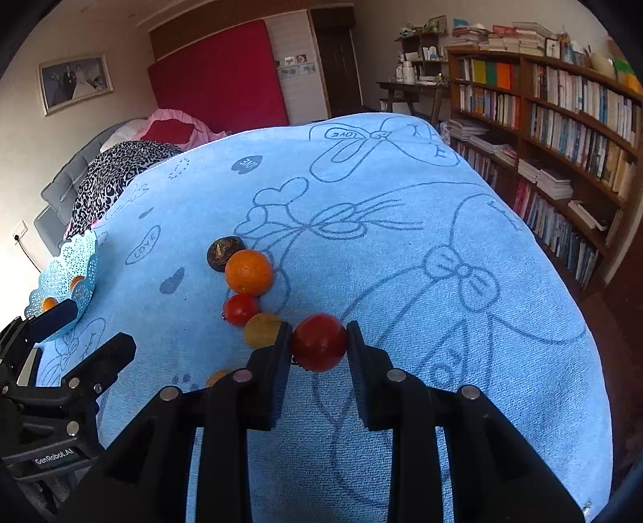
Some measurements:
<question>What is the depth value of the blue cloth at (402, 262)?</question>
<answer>~200 mm</answer>
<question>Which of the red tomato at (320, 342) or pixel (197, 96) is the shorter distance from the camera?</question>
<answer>the red tomato at (320, 342)</answer>
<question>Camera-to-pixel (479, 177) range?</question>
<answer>~283 mm</answer>
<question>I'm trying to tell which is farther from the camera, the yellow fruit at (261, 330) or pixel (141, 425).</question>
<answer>the yellow fruit at (261, 330)</answer>
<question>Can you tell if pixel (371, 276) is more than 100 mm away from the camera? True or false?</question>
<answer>true</answer>
